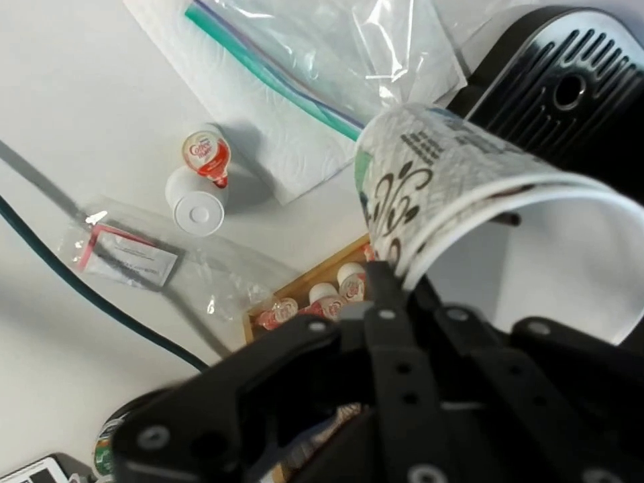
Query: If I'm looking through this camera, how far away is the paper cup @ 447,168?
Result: It's 18.0 centimetres away.
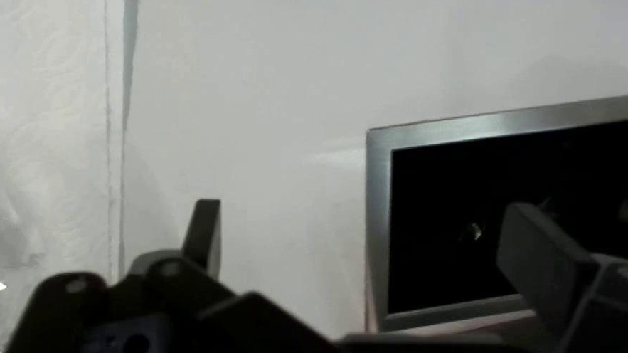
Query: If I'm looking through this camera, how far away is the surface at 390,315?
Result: It's 43.2 centimetres away.
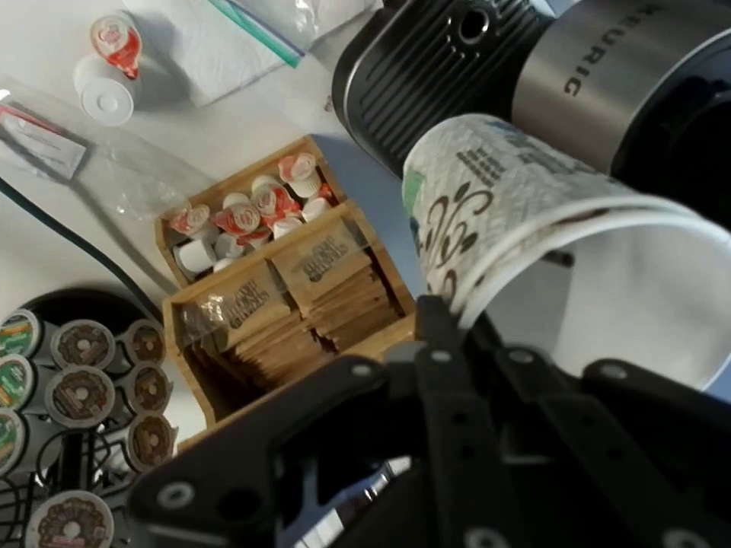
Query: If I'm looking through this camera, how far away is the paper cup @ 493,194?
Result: It's 18.4 centimetres away.
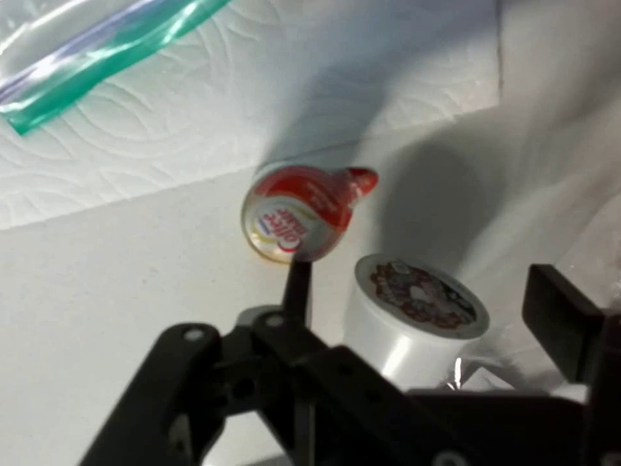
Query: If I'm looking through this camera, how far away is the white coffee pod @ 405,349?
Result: It's 14.8 centimetres away.
